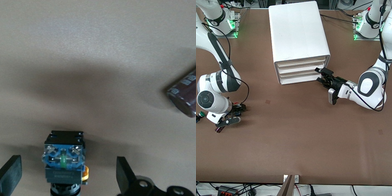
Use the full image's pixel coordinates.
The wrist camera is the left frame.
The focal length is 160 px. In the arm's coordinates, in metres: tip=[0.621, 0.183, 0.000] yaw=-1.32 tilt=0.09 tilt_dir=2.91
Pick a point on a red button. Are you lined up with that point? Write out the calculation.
Red button: pixel (64, 165)
Spot straight below the gripper: (70, 160)
Error right in the picture ≈ -0.002 m
Error up in the picture ≈ 0.009 m (as if seen from straight overhead; perspective puts the point's pixel below the landing spot)
Picture right, in the arm's axes = (cos(yaw), sin(yaw)) = (cos(-1.32), sin(-1.32)) = (0.248, -0.969)
Picture up, in the arm's axes = (-sin(yaw), cos(yaw)) = (0.969, 0.248)
Move = error right × picture right + error up × picture up = -0.002 × (0.248, -0.969) + 0.009 × (0.969, 0.248) = (0.008, 0.004) m
New position = tip + move = (0.621, 0.183) + (0.008, 0.004) = (0.629, 0.187) m
Distance to move = √(0.008² + 0.004²) = 0.009 m
Lined up (within 0.02 m)? 0.009 < 0.02, so yes
